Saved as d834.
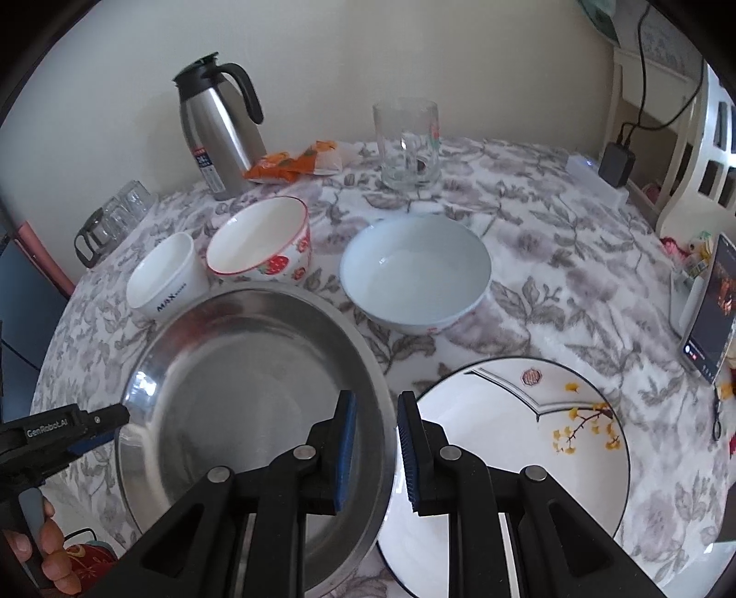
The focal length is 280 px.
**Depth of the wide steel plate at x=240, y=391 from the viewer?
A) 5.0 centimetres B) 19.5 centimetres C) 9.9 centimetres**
B

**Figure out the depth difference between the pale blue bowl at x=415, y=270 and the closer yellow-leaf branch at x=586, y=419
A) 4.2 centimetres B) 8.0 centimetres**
B

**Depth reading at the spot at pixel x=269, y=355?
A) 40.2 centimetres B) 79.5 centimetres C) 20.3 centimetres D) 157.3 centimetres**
C

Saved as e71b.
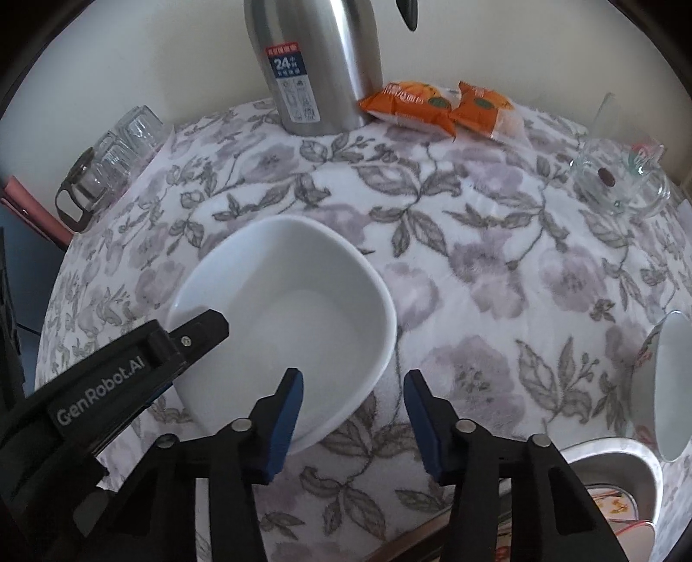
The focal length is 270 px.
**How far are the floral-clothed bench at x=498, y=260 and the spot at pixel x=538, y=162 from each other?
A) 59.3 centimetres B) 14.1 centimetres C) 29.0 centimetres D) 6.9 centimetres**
B

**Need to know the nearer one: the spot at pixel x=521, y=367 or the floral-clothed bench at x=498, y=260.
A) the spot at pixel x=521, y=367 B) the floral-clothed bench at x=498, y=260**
A

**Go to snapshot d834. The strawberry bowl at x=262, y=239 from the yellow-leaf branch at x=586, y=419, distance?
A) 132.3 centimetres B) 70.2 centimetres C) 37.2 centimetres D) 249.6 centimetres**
C

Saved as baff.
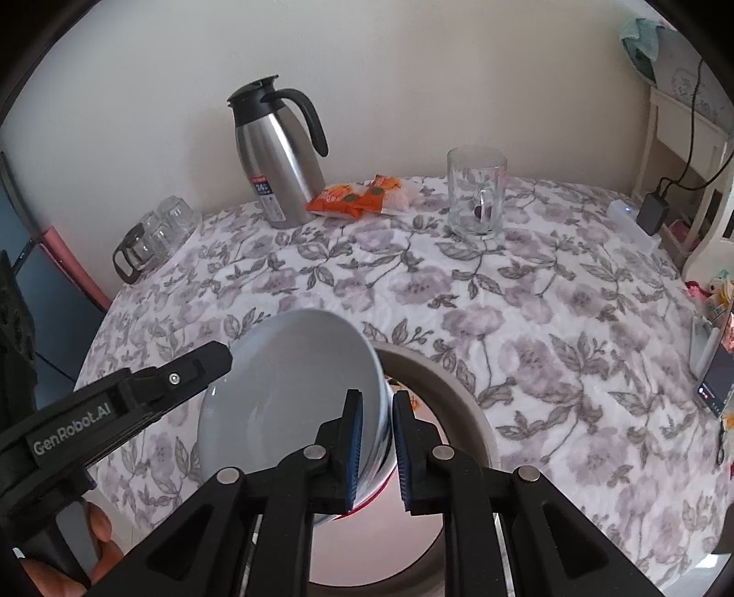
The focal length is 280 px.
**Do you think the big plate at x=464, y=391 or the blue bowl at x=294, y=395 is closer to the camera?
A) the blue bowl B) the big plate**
A

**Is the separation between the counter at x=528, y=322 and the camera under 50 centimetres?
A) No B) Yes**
B

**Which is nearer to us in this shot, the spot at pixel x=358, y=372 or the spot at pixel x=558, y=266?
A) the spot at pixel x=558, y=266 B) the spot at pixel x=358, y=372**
B

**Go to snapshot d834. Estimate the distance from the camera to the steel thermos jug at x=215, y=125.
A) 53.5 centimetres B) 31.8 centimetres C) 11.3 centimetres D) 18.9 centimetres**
B

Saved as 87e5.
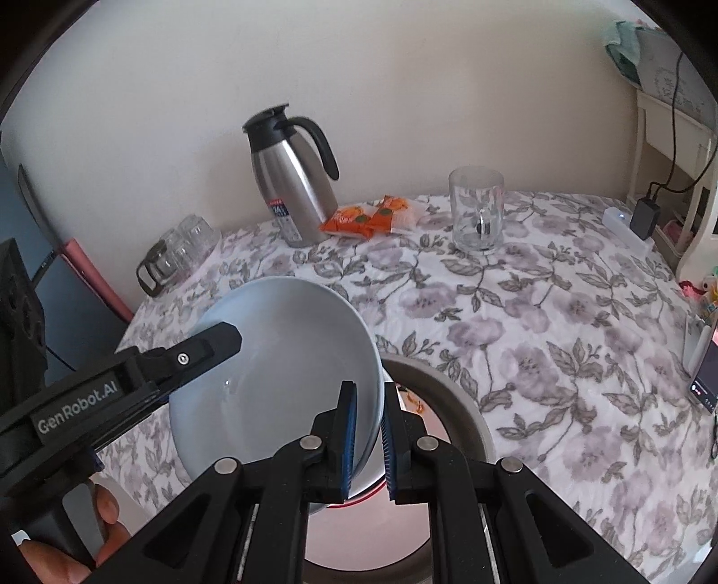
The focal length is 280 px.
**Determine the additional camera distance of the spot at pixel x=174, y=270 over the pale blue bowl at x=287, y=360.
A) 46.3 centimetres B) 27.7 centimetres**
A

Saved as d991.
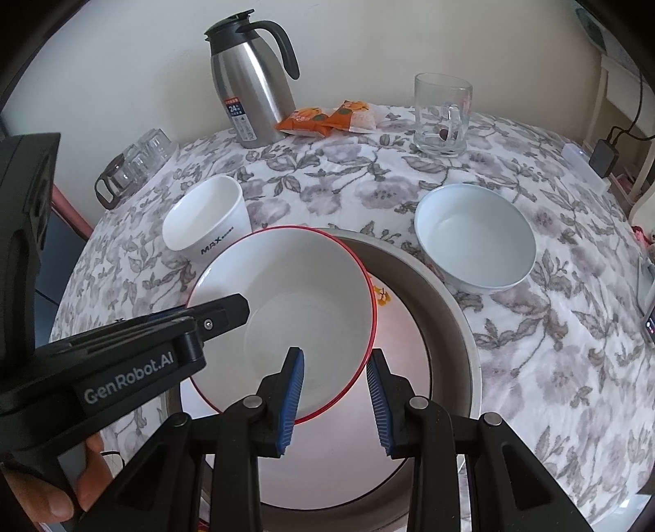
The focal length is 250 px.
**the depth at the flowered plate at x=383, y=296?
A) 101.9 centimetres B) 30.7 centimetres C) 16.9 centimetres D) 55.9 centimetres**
C

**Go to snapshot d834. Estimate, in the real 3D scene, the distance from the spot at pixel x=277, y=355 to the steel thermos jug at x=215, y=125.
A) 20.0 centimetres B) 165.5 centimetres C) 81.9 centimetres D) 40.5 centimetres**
D

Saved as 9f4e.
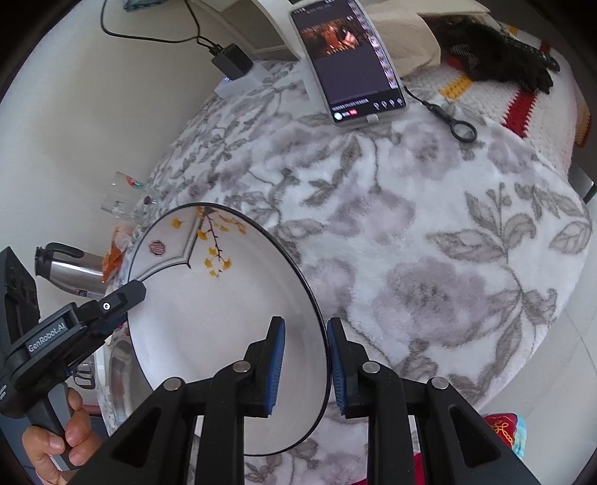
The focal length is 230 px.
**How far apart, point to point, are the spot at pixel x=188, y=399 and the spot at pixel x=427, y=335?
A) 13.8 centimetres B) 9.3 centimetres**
A

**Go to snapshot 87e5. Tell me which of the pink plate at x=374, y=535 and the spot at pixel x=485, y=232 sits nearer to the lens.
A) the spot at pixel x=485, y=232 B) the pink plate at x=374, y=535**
B

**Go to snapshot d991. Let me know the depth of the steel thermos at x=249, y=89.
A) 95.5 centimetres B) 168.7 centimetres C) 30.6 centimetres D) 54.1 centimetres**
C

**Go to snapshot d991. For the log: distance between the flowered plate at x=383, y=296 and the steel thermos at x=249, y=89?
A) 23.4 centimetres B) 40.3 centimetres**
B

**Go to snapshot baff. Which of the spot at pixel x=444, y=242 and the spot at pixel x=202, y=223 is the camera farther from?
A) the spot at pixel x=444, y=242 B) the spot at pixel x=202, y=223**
B

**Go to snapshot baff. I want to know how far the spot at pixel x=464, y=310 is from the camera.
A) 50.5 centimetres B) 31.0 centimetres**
B

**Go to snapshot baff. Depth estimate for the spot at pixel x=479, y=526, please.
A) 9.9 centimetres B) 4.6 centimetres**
B

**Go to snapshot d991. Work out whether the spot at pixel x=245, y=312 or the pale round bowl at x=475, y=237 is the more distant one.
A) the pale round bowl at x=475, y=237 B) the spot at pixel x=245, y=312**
A

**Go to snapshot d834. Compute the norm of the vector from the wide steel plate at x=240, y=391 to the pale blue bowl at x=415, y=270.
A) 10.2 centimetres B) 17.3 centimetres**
B

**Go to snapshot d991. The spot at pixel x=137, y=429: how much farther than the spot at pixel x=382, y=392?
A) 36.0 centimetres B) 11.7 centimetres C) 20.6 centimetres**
B

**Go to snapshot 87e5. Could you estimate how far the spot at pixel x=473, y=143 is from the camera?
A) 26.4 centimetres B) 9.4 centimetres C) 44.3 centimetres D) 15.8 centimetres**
C

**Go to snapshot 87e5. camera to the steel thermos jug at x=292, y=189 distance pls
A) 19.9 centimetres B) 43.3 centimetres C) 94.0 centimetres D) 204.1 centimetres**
B

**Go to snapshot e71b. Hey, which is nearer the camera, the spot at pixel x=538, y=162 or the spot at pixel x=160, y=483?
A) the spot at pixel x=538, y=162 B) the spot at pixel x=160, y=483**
B

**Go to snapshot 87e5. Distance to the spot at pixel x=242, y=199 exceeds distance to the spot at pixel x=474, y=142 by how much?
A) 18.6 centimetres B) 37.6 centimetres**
A

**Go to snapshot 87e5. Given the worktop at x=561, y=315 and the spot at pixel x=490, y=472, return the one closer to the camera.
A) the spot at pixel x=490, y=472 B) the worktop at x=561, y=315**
A

